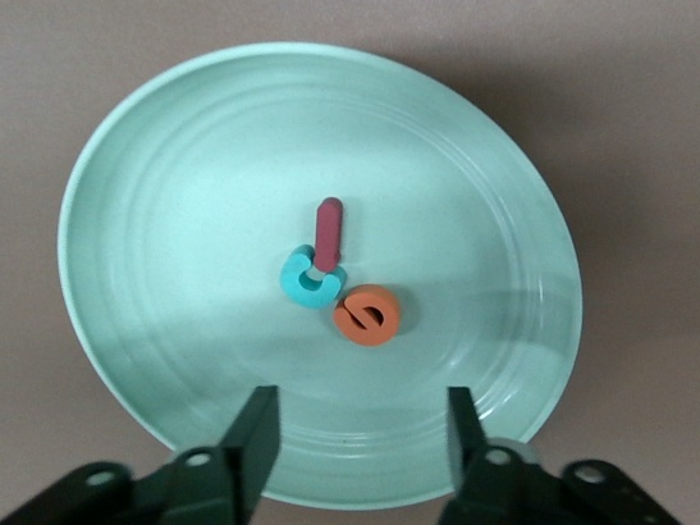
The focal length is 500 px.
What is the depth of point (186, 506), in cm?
9.0
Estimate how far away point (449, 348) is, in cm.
20.2
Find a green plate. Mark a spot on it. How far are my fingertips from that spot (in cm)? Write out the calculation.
Where the fingertips would meet: pixel (361, 410), depth: about 16.4 cm
Green plate: pixel (147, 245), depth: about 19.5 cm
Forward = object depth - fingertip depth = 19.5 - 16.4 = 3.1 cm
Right of the fingertips: about -8.6 cm
Down from the fingertips: about -5.4 cm
Distance = sqrt(forward^2 + right^2 + down^2) = sqrt(3.1^2 + (-8.6)^2 + (-5.4)^2) = 10.6 cm
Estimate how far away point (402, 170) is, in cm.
17.7
